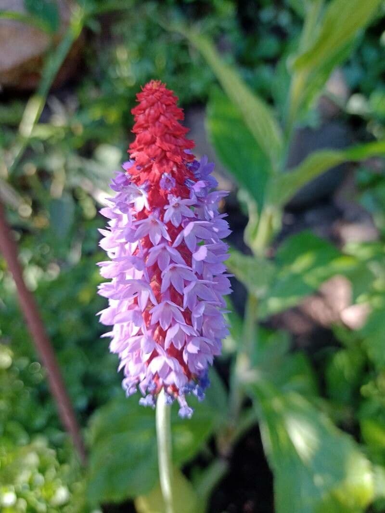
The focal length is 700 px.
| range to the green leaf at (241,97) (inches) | 9 |
